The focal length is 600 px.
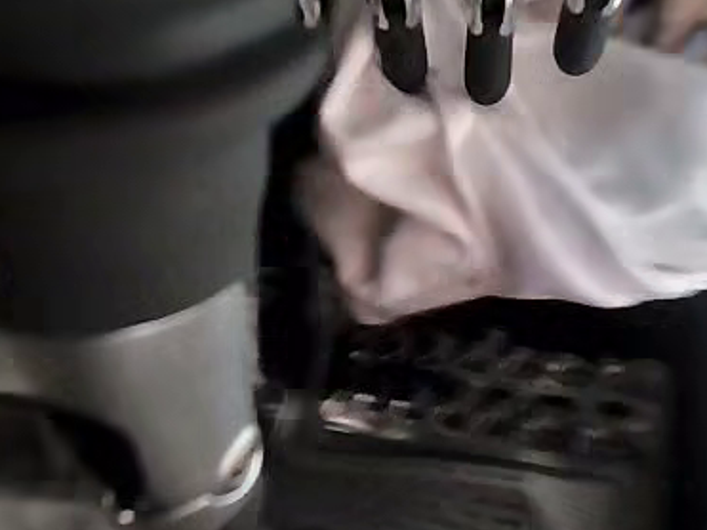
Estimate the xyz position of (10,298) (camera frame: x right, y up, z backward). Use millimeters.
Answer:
(-40, -4, -75)

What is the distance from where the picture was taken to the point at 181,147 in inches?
2.55

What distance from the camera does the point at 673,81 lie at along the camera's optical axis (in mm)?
219

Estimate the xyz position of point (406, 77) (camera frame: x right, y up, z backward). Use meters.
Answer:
(0.016, 0.057, -0.179)

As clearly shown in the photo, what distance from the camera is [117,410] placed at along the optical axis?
87mm

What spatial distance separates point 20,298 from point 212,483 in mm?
44

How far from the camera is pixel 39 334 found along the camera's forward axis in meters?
0.08

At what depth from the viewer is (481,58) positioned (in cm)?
16.6

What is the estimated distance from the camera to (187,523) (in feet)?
0.34

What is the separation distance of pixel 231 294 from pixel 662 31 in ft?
0.81

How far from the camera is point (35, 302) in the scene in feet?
0.24

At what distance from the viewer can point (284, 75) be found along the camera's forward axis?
65mm

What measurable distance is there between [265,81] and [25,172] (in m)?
0.03

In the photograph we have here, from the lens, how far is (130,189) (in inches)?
2.61

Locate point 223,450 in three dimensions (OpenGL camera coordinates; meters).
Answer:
(-0.020, -0.029, -0.099)
